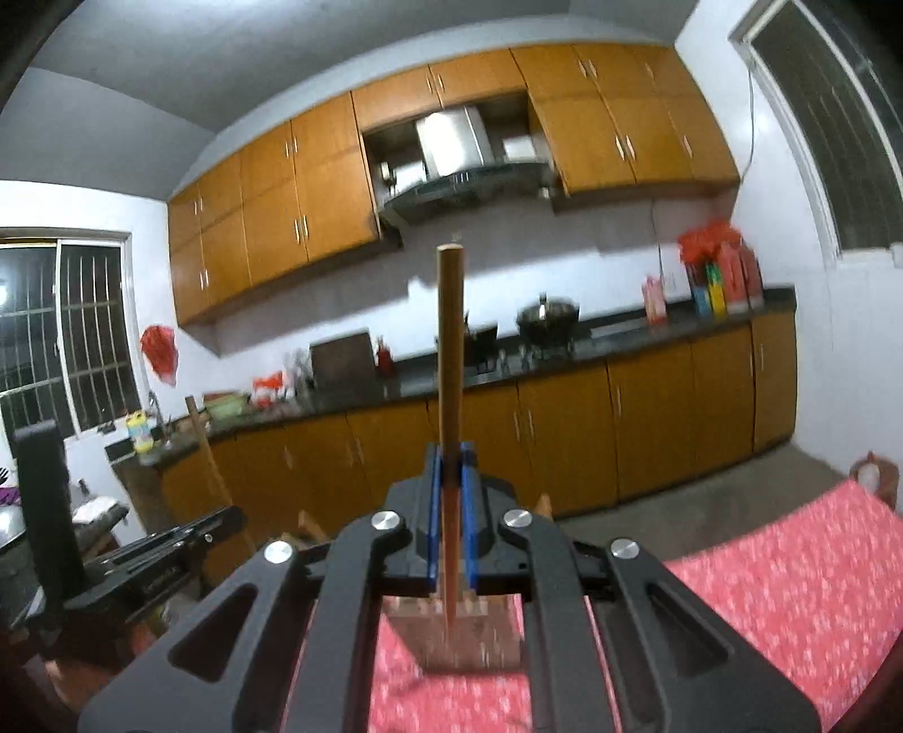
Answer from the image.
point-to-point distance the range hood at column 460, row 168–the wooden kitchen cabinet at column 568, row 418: 1.183 m
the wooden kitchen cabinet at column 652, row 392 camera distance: 1.295 m
